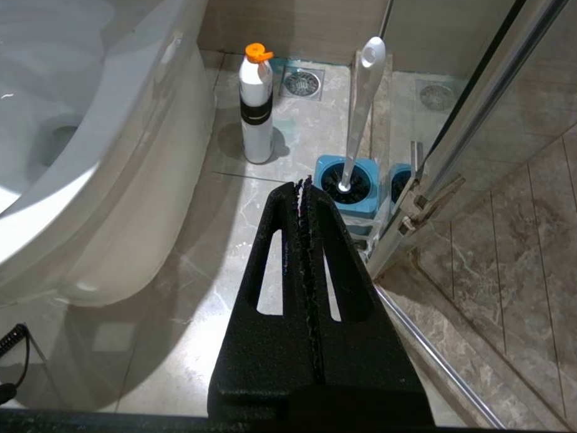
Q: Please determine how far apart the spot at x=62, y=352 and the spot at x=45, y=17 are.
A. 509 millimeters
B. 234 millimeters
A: A. 509 millimeters
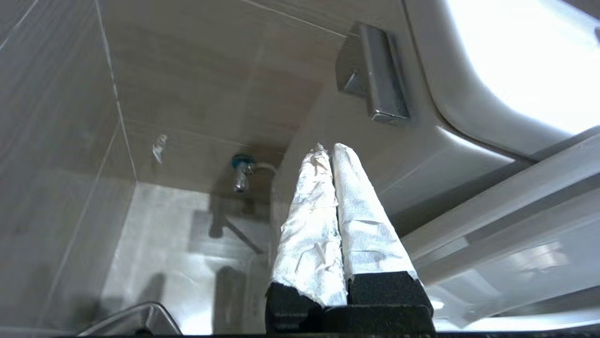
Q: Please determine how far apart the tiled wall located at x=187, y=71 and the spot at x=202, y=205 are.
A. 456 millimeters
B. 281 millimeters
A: A. 456 millimeters
